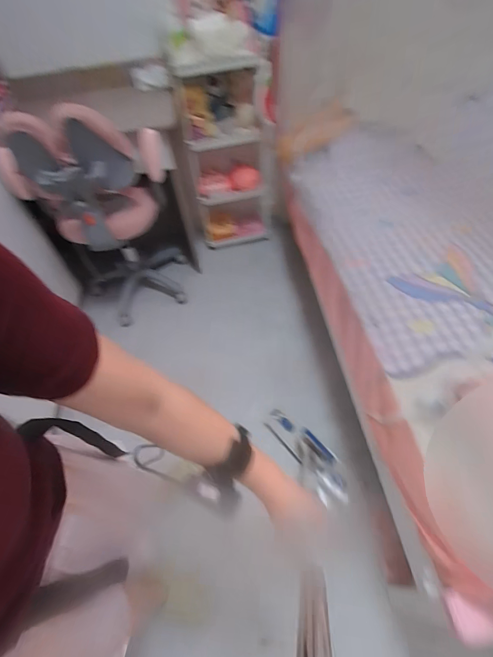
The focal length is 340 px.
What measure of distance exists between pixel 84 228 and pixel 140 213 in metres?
0.233

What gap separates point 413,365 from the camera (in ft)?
2.807

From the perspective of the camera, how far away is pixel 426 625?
88.3 cm

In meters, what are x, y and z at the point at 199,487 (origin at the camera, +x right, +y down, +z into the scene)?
(-0.056, 0.189, 0.403)

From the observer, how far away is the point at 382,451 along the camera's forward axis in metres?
0.867

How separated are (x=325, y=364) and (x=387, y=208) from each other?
2.127 ft

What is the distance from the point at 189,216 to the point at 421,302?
123.8cm

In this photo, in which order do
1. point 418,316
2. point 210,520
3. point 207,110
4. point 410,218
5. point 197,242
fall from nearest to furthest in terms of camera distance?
point 418,316, point 210,520, point 410,218, point 207,110, point 197,242

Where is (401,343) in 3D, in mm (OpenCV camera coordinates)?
(421, 41, 917)

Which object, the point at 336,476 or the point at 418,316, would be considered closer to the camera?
the point at 418,316

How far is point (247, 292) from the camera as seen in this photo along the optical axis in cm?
180.9

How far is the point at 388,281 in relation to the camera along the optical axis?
105.8 cm

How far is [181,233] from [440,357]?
1.342 m

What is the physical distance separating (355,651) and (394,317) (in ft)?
2.983

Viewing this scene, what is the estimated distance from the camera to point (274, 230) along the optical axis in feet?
6.380

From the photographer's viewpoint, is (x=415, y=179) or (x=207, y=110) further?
(x=207, y=110)

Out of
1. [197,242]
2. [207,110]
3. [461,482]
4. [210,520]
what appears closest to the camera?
[461,482]

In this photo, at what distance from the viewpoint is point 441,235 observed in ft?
4.092

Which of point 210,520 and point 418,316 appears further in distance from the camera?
point 210,520

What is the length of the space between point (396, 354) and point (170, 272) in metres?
1.310

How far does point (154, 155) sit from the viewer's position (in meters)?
1.324

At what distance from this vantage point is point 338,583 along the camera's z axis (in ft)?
3.354

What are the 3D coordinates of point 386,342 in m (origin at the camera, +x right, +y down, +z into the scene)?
(0.380, 0.037, 0.919)
